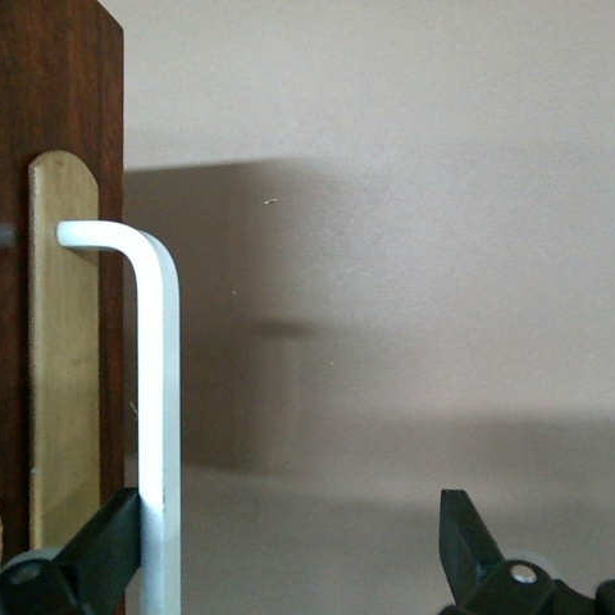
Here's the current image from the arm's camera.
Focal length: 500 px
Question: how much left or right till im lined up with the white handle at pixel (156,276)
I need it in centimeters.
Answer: left by 3.7 centimeters

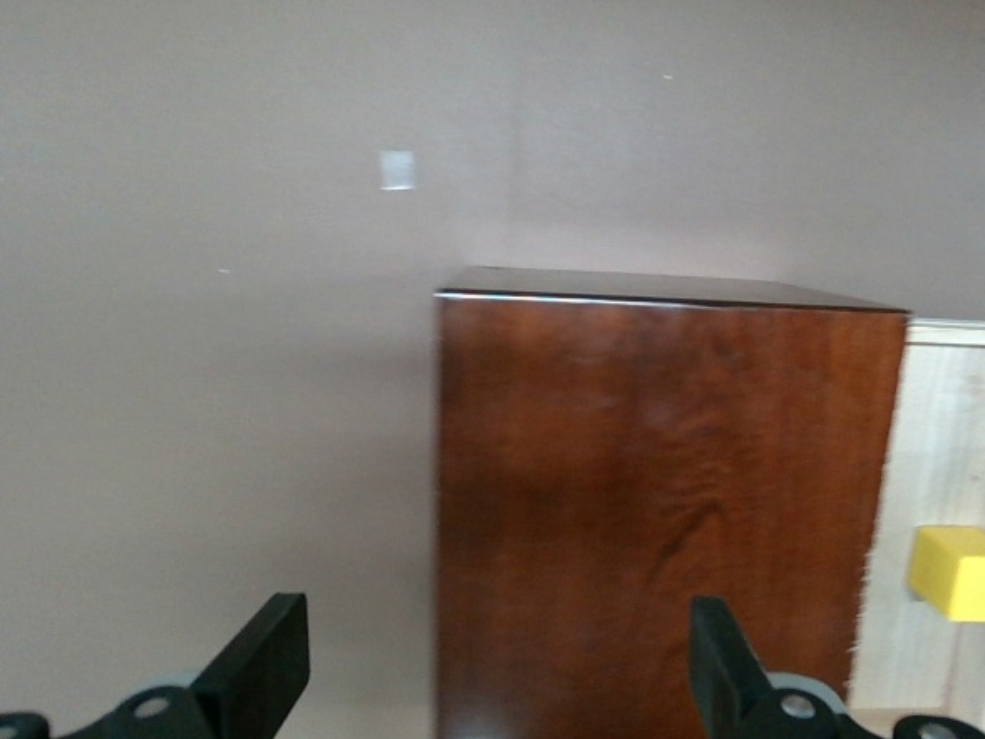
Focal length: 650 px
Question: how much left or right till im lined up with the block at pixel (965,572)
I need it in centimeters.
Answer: right by 29.8 centimeters

